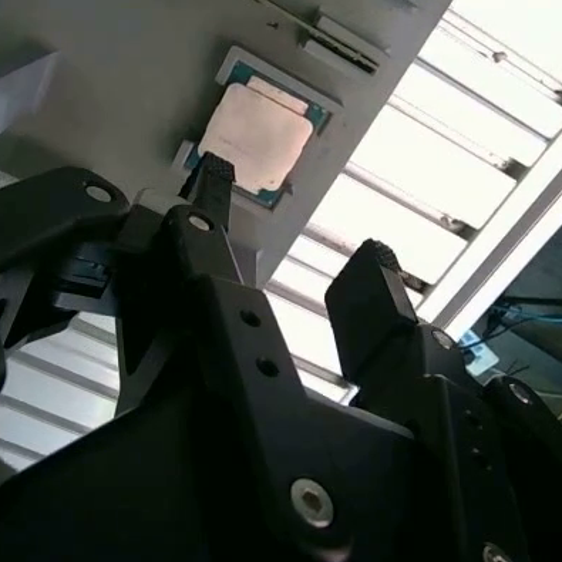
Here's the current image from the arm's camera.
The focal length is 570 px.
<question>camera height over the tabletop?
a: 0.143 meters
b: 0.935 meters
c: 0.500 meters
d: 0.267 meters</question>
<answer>d: 0.267 meters</answer>
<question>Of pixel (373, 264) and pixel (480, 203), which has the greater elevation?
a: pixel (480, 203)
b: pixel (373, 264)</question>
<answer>b: pixel (373, 264)</answer>
